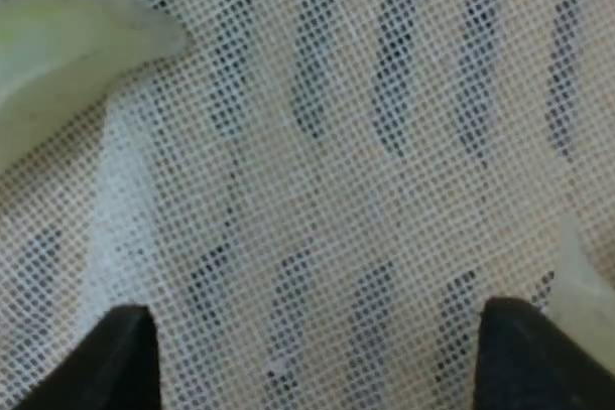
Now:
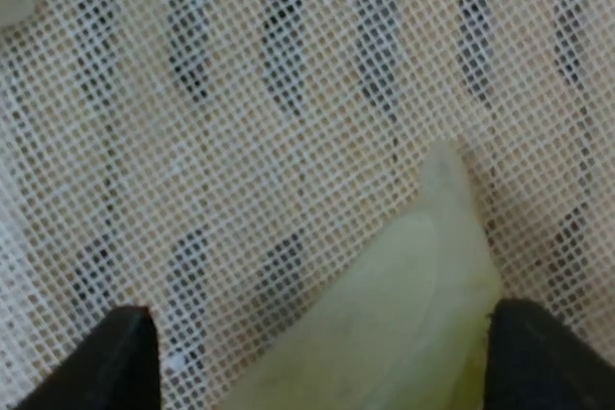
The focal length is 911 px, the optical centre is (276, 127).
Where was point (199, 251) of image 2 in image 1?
[306, 269]
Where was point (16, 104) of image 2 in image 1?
[162, 123]
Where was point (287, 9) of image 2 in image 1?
[399, 63]
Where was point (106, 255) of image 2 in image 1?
[226, 261]
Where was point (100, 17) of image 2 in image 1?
[240, 57]
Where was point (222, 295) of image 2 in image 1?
[322, 310]
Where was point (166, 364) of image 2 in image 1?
[268, 367]
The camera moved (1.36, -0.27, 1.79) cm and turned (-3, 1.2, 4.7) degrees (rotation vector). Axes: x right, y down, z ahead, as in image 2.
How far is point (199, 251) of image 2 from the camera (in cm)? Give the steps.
Same point in image 1: (306, 269)
Lens distortion: small
With the camera's turn undone = (306, 269) rotated by (3, -1.2, -4.7) degrees = (296, 218)
Parallax in x = 296 - 199 = 97 px
Pixels from centre = 296 - 276 = 20 px
Depth = (focal length * move right - pixels from centre * move ahead) / parallax = (911 * 1.36 - 20 * 1.79) / 97 = (1238.96 - 35.8) / 97 = 1203.16 / 97 = 12.4 cm
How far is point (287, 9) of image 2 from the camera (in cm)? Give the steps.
Same point in image 1: (399, 63)
Lens distortion: small
With the camera's turn undone = (399, 63) rotated by (3, -1.2, -4.7) degrees = (373, 6)
Parallax in x = 373 - 287 = 86 px
Pixels from centre = 373 - 276 = 97 px
Depth = (focal length * move right - pixels from centre * move ahead) / parallax = (911 * 1.36 - 97 * 1.79) / 86 = (1238.96 - 173.63) / 86 = 1065.33 / 86 = 12.4 cm
